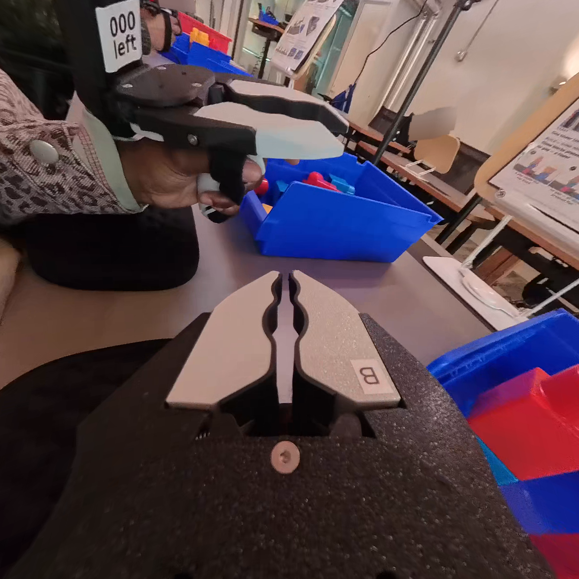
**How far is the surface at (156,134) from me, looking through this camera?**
14.7 cm

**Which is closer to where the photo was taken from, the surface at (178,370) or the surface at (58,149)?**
The surface at (178,370)

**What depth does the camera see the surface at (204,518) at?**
4.2 cm

